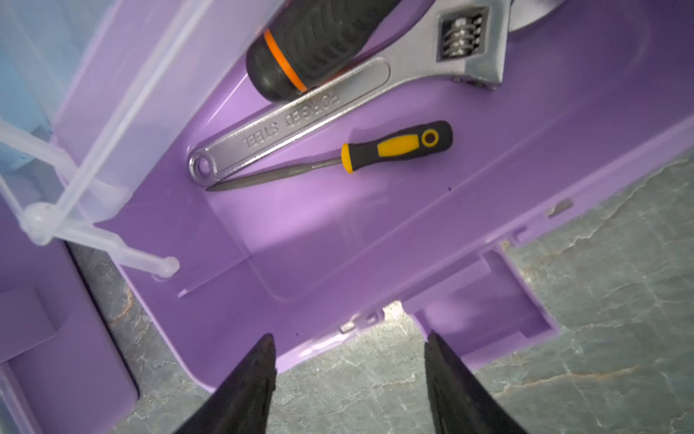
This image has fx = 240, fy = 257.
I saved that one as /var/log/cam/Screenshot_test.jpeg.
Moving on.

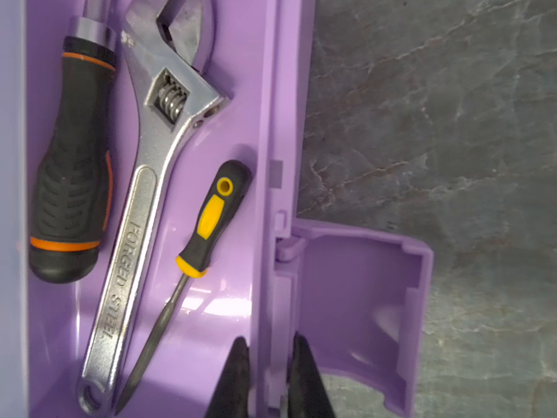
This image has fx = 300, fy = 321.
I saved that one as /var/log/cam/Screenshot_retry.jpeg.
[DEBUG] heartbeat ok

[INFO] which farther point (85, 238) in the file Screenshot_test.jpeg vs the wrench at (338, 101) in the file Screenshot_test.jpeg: wrench at (338, 101) in the file Screenshot_test.jpeg
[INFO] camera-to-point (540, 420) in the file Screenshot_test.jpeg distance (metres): 0.16
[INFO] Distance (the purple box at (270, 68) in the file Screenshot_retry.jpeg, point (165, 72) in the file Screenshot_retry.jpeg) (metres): 0.07
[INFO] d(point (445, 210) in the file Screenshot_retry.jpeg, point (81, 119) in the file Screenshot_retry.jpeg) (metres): 0.16
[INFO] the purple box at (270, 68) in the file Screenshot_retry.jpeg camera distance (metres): 0.07
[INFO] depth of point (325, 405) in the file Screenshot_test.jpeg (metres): 0.20
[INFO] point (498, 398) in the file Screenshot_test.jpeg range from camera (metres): 0.16
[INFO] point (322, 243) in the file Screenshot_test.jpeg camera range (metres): 0.17
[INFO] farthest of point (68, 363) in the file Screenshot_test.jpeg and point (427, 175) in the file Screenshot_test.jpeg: point (68, 363) in the file Screenshot_test.jpeg
